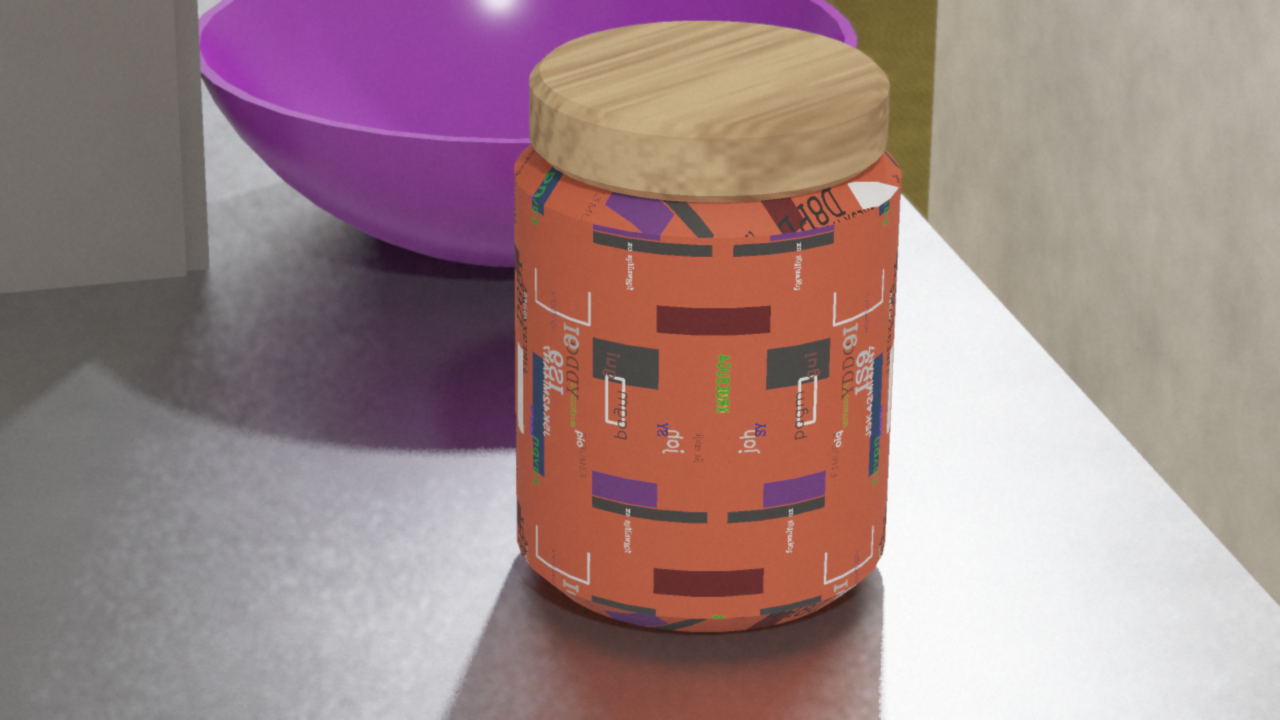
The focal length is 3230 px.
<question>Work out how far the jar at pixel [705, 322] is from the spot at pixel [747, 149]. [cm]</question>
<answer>3.3 centimetres.</answer>
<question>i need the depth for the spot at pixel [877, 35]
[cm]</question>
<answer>410.6 centimetres.</answer>
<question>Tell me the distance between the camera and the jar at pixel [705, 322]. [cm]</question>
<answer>59.3 centimetres.</answer>
